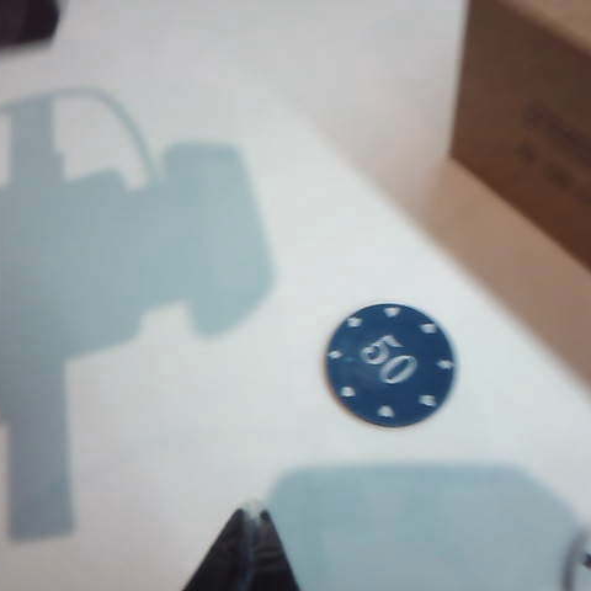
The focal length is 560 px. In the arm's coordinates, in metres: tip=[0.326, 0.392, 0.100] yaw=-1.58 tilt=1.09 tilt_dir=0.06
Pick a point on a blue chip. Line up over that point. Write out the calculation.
Blue chip: at (390, 362)
Going straight down, the gripper lands at: (297, 552)
Error right in the picture ≈ 0.028 m
Error up in the picture ≈ 0.051 m
Picture right, in the arm's axes = (cos(yaw), sin(yaw)) = (cos(-1.58), sin(-1.58)) = (-0.009, -1.000)
Picture up, in the arm's axes = (-sin(yaw), cos(yaw)) = (1.000, -0.009)
Move = error right * picture right + error up * picture up = 0.028 * (-0.009, -1.000) + 0.051 * (1.000, -0.009) = (0.051, -0.028) m
New position = tip + move = (0.326, 0.392) + (0.051, -0.028) = (0.377, 0.364) m
Length of the move = sqrt(0.051^2 + (-0.028)^2) = 0.058 m
Lined up to begin with (within 0.02 m)? 0.058 >= 0.02, so no
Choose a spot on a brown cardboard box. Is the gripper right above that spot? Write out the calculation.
Brown cardboard box: at (574, 111)
Going straight down, the gripper lands at: (297, 552)
Error right in the picture ≈ 0.075 m
Error up in the picture ≈ 0.099 m
Picture right, in the arm's axes = (cos(yaw), sin(yaw)) = (cos(-1.58), sin(-1.58)) = (-0.009, -1.000)
Picture up, in the arm's axes = (-sin(yaw), cos(yaw)) = (1.000, -0.009)
Move = error right * picture right + error up * picture up = 0.075 * (-0.009, -1.000) + 0.099 * (1.000, -0.009) = (0.098, -0.076) m
New position = tip + move = (0.326, 0.392) + (0.098, -0.076) = (0.424, 0.316) m
Length of the move = sqrt(0.098^2 + (-0.076)^2) = 0.124 m
Lined up (within 0.02 m)? 0.124 >= 0.02, so no
